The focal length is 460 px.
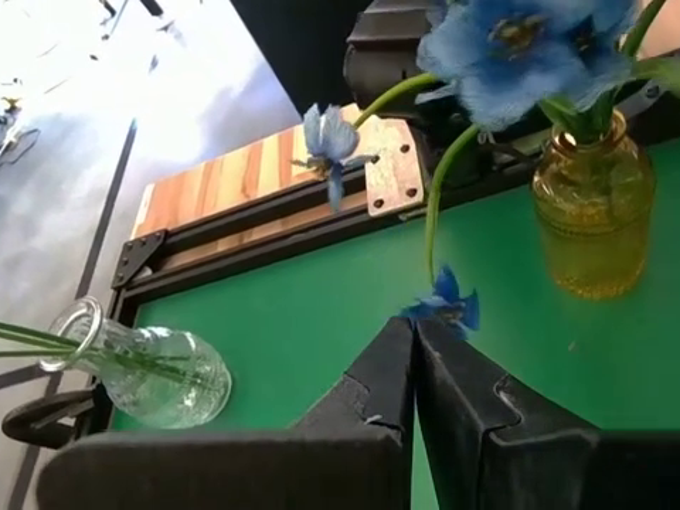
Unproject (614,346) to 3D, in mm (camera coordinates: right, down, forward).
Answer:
(171, 57, 273)

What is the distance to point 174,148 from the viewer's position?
240.1 centimetres

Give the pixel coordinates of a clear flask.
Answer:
(143,371)

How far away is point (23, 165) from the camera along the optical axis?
3116 mm

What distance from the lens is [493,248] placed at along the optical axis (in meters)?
0.346

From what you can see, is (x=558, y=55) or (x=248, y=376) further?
(x=248, y=376)

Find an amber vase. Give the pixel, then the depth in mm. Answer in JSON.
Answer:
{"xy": [595, 213], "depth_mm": 224}

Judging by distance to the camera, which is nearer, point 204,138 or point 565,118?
point 565,118

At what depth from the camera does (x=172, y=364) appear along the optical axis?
342 millimetres

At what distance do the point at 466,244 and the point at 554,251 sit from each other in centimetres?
9.2

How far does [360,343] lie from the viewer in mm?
354

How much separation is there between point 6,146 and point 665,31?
4.064 meters

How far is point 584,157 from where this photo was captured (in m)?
0.213

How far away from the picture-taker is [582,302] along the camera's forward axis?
11.62 inches

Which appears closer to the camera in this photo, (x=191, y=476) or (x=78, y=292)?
(x=191, y=476)

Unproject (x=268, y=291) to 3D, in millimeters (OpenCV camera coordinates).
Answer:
(-65, 33, 425)

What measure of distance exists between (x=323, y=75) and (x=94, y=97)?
7.845ft

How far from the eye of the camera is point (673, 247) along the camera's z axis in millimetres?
287

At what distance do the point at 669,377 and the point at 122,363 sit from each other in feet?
1.132
